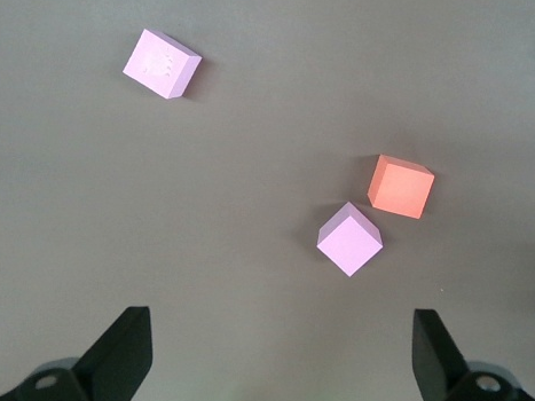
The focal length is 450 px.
1. To line up with the orange block located at [401, 183], does the gripper go right or left?
right
2. Left or right: which way does the orange block located at [401, 183] travel to reach the pink block located at [164, 64] in this shot?
left
3. In the photo, compared with the pink block located at [164, 64], is the orange block located at [401, 183] down or up?
down
